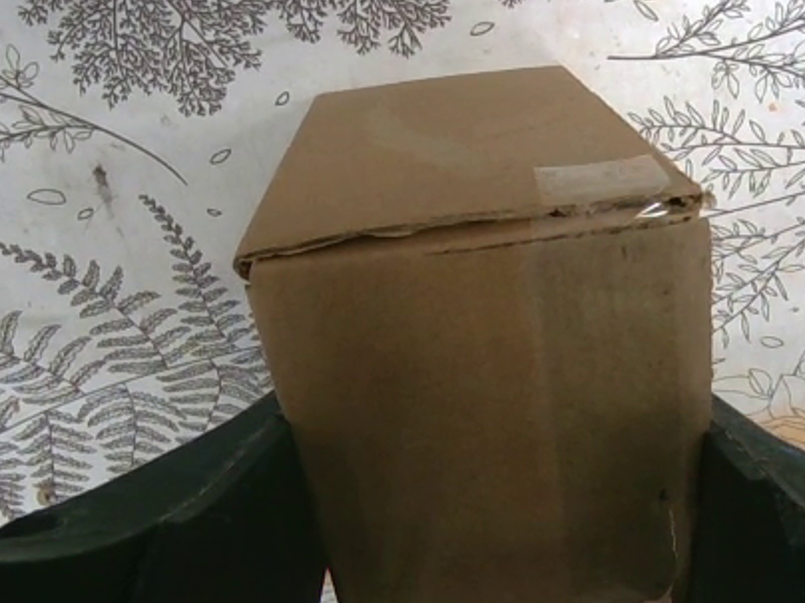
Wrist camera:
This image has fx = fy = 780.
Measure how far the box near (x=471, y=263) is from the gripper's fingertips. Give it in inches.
2.1
